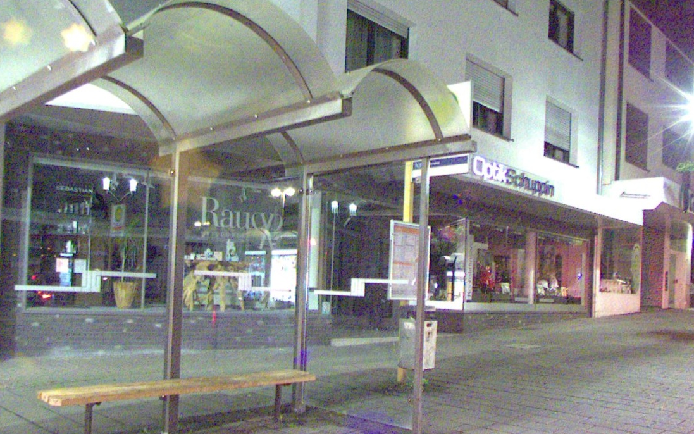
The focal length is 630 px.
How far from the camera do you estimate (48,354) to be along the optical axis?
8.15 metres

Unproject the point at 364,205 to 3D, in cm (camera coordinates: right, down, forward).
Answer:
(34, -22, 1409)

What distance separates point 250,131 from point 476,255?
1258 centimetres

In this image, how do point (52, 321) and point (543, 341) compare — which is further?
point (543, 341)

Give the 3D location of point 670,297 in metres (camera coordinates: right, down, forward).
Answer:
(11.67, 2.95, 25.35)

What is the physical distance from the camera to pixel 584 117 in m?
19.3

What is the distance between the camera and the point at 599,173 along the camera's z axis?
20.2 meters

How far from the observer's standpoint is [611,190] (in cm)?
2021

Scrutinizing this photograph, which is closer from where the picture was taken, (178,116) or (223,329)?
(178,116)

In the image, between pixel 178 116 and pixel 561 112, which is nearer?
pixel 178 116

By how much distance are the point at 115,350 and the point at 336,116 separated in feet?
20.3

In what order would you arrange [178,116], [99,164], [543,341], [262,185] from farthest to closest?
[543,341]
[262,185]
[99,164]
[178,116]

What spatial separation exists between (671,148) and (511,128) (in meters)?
11.7

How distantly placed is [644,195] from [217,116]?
57.8ft

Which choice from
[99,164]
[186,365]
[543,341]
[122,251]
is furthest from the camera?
[122,251]

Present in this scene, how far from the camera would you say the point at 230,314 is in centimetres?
979

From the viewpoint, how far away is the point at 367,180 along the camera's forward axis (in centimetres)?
1173

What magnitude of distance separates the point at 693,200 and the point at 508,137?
334 inches

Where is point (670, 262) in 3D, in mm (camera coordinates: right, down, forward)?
(11661, 1694, 25428)

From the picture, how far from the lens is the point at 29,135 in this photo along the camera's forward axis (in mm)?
8262

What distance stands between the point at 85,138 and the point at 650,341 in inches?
445

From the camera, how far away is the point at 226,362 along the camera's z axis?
848 centimetres

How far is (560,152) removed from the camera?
19432 mm
